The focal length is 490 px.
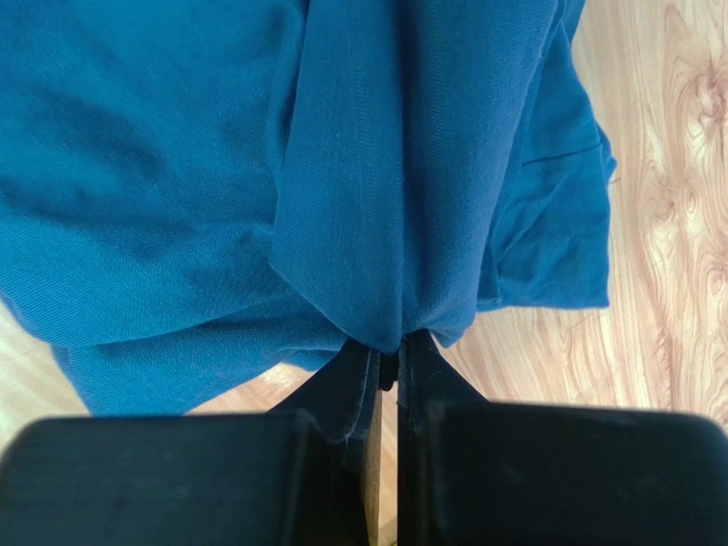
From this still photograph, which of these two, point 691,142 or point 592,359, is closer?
point 691,142

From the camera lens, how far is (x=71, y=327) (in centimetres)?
18.1

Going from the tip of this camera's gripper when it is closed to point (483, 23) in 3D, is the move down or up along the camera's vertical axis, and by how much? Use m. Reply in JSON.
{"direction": "up", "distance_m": 0.078}

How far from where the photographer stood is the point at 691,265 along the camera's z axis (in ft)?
0.951

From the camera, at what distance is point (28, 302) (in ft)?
0.576

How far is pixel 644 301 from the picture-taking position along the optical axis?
11.48 inches

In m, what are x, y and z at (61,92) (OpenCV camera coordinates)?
(-0.098, -0.059, 0.163)

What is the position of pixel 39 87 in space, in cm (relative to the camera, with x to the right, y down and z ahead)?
(-10.4, -5.9, 16.0)

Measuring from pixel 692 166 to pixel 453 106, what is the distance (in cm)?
20.8

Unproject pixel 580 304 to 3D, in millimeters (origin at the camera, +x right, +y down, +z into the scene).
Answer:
(119, 17, 262)

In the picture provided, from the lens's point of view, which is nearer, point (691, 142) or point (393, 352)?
point (393, 352)

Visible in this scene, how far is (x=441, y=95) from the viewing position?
0.122 m

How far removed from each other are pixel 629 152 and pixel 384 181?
180 mm

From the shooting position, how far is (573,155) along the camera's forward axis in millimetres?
218

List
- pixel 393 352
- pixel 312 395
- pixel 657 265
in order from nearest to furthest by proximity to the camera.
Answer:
pixel 312 395, pixel 393 352, pixel 657 265

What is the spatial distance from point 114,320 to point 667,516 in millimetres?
189

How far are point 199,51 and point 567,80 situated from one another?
14.7cm

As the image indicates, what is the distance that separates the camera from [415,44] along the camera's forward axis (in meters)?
0.124

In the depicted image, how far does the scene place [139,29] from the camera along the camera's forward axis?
160 millimetres

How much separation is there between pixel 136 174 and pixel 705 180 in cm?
28.7

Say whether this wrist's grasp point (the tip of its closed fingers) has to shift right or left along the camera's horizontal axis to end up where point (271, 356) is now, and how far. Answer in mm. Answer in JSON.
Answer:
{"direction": "left", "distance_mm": 44}

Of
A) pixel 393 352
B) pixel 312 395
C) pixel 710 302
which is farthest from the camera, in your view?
pixel 710 302

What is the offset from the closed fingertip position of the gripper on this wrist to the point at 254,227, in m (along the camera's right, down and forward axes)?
(-0.048, -0.034, 0.040)

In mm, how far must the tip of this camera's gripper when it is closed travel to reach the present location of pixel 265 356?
69

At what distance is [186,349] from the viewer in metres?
0.198

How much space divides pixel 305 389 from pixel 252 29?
13.2cm

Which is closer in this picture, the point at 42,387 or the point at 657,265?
the point at 42,387
